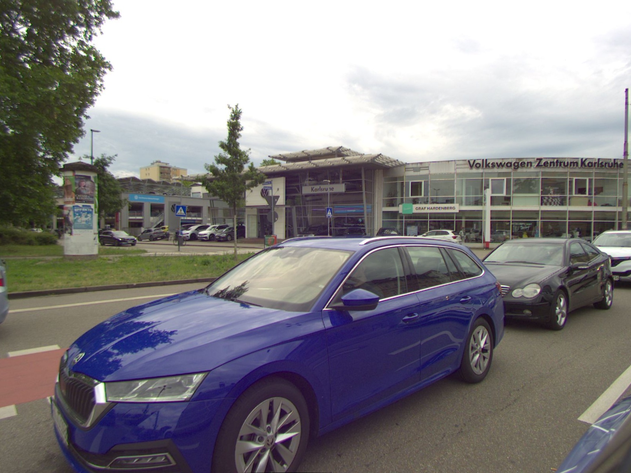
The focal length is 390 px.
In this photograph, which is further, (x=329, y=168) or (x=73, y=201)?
(x=329, y=168)

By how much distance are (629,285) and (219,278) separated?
12.4 m

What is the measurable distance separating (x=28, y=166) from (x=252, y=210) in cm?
2158

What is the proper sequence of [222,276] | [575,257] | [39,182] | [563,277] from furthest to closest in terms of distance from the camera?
[39,182] > [575,257] > [563,277] > [222,276]

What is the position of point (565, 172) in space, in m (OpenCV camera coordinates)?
(21.19, -5.22, 34.75)

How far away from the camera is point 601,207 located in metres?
33.7

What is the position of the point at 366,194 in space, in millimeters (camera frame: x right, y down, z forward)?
(4624, -3686, 36489)

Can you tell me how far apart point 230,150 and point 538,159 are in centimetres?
2754

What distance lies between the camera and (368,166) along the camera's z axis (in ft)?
120

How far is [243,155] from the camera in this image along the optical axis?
16.5 meters

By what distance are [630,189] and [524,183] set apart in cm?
722

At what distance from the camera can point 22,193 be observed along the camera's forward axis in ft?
73.1

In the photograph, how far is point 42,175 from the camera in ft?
78.9

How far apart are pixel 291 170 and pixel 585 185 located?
26.8 meters

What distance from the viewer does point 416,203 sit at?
35.7 m

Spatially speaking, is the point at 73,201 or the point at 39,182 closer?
the point at 73,201

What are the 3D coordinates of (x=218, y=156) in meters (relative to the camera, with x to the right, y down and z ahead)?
(-4.24, -3.37, 16.76)

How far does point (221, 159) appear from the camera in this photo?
16268mm

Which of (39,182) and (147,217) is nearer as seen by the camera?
(39,182)

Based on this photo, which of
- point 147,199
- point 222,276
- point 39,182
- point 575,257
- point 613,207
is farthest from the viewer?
point 147,199

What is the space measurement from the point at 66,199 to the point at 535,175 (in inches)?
1379

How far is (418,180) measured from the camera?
131 ft

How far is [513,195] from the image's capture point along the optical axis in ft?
110
